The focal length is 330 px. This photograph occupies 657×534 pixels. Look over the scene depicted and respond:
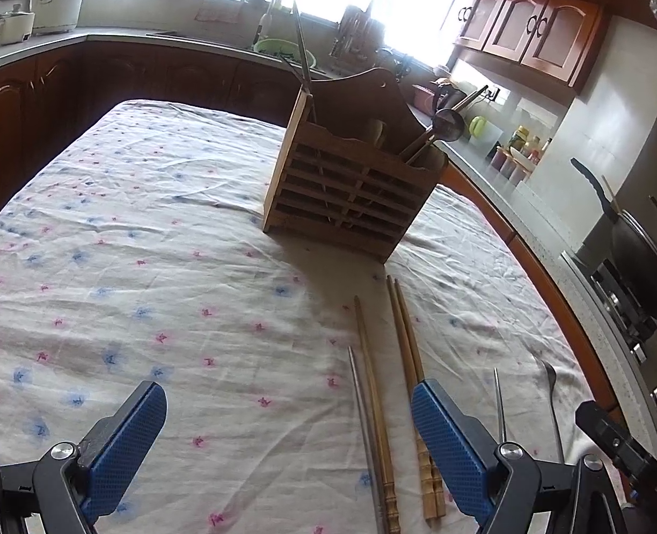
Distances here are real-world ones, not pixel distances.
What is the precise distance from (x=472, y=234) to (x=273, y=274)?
0.44 m

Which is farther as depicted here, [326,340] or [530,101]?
[530,101]

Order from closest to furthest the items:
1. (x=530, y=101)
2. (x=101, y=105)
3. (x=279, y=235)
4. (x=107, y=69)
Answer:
1. (x=279, y=235)
2. (x=107, y=69)
3. (x=101, y=105)
4. (x=530, y=101)

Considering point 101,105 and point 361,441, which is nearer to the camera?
point 361,441

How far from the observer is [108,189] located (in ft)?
0.89

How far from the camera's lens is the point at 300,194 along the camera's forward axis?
30.1cm

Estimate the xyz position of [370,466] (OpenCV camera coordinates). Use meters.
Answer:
(0.030, 0.124, 0.182)

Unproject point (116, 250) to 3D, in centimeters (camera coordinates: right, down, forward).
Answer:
(-16.6, -1.6, 22.3)

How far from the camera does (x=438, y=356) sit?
0.947ft

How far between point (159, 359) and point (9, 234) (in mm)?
185

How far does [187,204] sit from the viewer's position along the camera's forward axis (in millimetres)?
301

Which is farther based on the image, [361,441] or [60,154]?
[60,154]

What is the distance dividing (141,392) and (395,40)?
2.26 metres

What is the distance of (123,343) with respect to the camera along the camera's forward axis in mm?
173

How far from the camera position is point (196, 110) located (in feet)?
1.64

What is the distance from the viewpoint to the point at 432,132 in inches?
12.75

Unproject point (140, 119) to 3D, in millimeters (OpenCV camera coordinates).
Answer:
(-283, -238, 420)

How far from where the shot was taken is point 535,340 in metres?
0.40

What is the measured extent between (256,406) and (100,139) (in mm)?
389

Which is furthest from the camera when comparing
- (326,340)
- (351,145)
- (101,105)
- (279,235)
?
(101,105)

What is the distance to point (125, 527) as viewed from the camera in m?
0.10

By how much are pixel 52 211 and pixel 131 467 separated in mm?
268

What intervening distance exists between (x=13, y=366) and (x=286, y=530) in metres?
0.19
